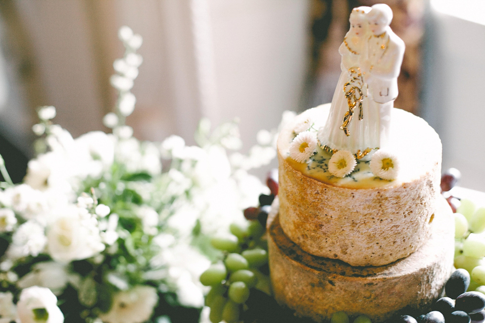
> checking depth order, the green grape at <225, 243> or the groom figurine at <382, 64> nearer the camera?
The groom figurine is closer to the camera.
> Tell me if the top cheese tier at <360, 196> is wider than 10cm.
Yes
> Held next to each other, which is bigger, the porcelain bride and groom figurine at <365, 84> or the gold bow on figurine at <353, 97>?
The porcelain bride and groom figurine is larger.
